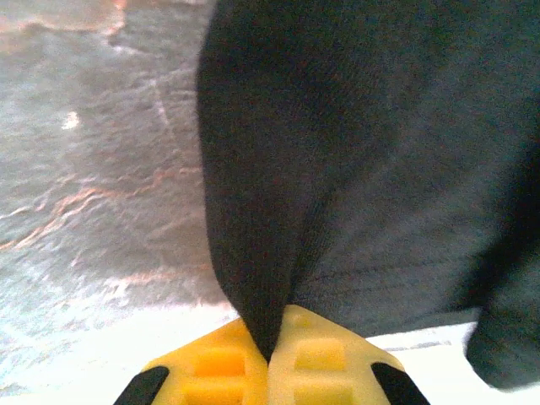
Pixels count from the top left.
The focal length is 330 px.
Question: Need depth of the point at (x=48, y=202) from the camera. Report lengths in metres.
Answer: roughly 0.070 m

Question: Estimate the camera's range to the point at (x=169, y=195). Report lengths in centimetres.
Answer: roughly 7.4 cm

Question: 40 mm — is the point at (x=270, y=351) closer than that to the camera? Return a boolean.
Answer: false

